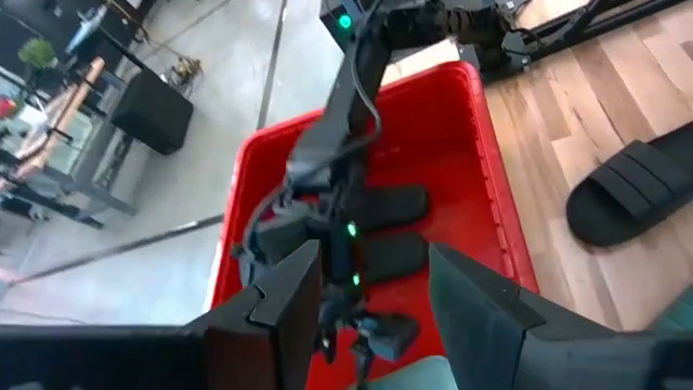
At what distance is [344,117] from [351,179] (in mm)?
66

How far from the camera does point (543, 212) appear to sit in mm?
566

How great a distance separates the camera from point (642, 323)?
0.447 meters

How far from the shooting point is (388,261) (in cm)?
60.9

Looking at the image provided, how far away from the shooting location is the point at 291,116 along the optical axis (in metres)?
2.636

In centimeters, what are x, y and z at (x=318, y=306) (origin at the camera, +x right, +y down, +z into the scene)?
(-0.8, 3.0, 9.6)

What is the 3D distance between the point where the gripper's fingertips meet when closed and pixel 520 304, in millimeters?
49

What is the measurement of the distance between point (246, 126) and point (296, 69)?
0.632m

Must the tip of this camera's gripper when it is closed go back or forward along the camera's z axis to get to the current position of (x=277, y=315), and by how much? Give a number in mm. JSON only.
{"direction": "back", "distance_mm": 47}

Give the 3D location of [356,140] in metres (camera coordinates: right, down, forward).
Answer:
(0.008, -0.060, 0.366)

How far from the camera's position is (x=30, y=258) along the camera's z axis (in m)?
3.977

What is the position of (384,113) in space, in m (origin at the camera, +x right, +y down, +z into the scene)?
(0.061, -0.145, 0.600)

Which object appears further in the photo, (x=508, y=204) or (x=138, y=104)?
(x=138, y=104)

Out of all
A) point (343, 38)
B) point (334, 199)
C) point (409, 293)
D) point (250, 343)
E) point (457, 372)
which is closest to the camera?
point (250, 343)

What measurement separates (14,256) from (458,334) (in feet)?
18.622

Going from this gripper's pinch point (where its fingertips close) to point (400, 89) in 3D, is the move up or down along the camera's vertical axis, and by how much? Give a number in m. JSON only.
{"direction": "up", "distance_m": 0.193}

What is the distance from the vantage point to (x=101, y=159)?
128.67 inches

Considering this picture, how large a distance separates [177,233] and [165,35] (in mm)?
3697

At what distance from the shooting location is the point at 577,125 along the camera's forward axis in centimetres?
60.2

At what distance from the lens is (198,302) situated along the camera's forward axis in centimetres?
219.9

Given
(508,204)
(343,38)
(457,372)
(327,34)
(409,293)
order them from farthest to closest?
(327,34)
(343,38)
(409,293)
(508,204)
(457,372)

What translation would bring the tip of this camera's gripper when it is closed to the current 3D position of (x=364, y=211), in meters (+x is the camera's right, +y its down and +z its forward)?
(0.019, 0.007, 0.572)

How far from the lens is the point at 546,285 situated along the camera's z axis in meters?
0.518

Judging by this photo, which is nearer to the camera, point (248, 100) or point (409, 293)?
point (409, 293)

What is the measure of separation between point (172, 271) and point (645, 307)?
8.725 feet

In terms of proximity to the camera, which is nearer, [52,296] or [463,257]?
[463,257]

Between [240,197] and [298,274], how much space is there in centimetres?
56.1
